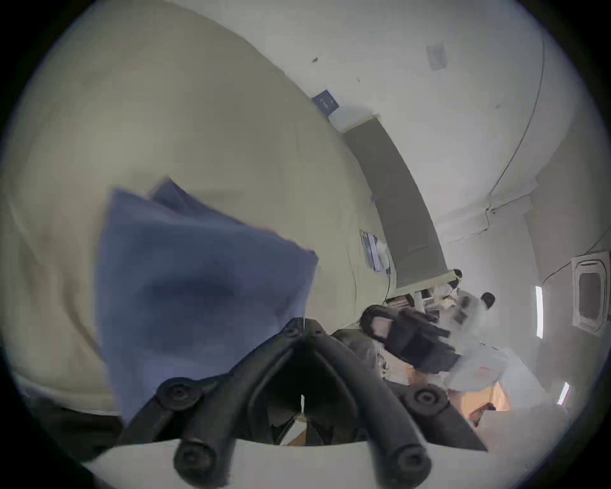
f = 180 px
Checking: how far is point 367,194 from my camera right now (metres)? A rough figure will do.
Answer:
0.90
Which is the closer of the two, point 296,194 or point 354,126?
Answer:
point 296,194
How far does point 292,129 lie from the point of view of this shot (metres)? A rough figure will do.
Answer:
0.43
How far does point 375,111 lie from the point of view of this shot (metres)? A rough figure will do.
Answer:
1.06
